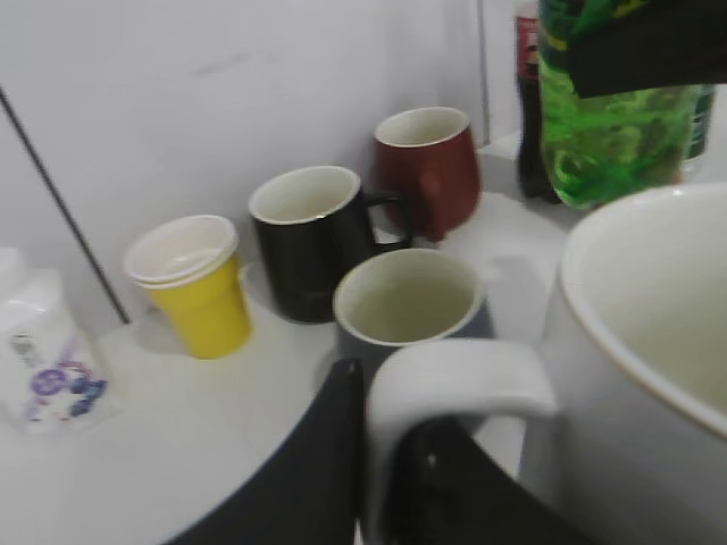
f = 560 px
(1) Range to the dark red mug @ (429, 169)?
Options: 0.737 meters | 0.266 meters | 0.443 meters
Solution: 0.443 meters
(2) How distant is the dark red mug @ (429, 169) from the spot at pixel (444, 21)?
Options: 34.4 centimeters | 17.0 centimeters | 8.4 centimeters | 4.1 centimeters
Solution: 17.0 centimeters
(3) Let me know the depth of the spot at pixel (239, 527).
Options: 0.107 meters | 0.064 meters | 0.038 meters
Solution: 0.064 meters
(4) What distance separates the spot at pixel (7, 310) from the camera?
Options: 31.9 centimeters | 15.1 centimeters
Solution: 31.9 centimeters
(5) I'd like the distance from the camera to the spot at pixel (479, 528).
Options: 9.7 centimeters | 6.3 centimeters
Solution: 6.3 centimeters
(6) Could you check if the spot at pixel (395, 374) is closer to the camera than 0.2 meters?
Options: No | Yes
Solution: Yes
